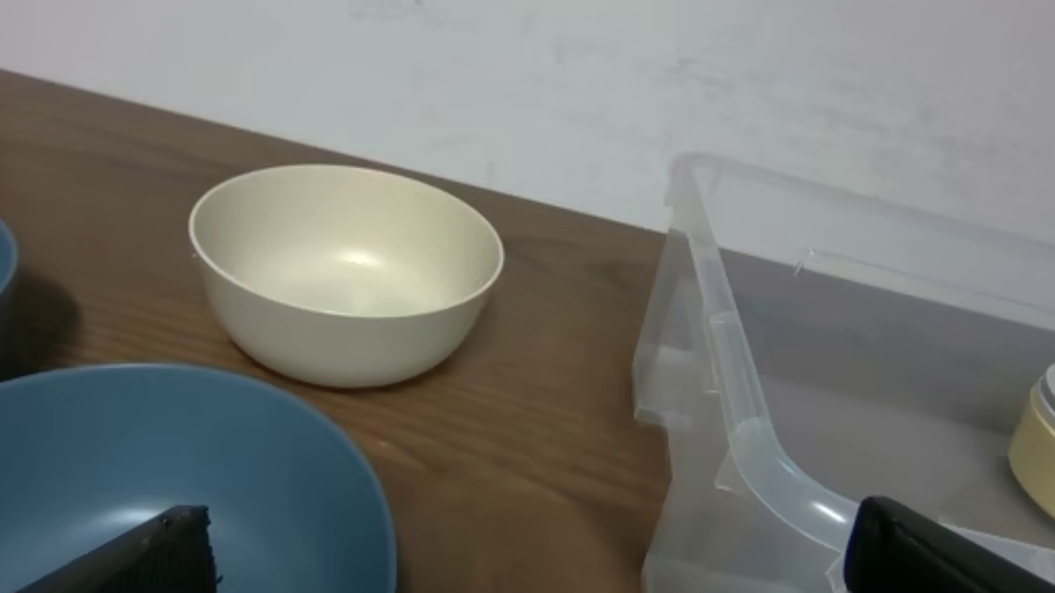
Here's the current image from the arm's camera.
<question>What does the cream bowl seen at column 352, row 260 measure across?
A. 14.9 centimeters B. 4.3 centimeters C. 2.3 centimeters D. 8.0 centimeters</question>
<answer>A. 14.9 centimeters</answer>
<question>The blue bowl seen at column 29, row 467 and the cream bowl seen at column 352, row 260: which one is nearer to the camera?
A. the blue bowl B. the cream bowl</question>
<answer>A. the blue bowl</answer>
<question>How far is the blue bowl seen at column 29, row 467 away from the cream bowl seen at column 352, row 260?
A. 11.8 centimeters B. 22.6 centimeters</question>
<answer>B. 22.6 centimeters</answer>
